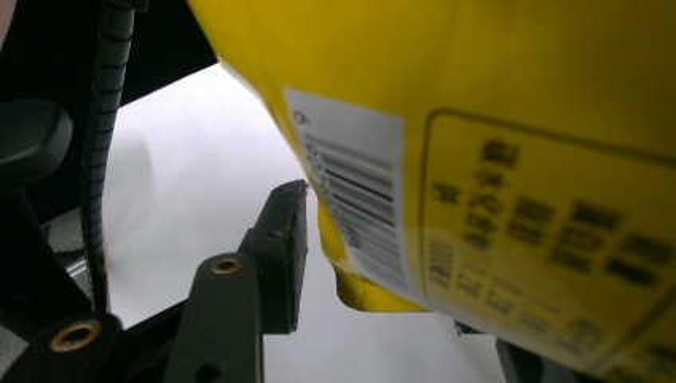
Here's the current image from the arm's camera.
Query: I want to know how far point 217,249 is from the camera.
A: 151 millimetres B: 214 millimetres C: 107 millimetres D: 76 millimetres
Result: B
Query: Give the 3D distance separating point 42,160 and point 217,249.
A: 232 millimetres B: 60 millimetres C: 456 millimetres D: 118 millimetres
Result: D
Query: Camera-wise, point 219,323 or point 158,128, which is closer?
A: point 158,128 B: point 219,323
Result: B
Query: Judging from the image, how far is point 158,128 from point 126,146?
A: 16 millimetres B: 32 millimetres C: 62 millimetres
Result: B
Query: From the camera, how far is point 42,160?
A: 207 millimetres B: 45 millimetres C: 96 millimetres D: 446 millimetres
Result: A
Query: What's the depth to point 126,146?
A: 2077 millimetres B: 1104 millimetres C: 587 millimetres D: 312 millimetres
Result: D
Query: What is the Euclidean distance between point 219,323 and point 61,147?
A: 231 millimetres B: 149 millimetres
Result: A
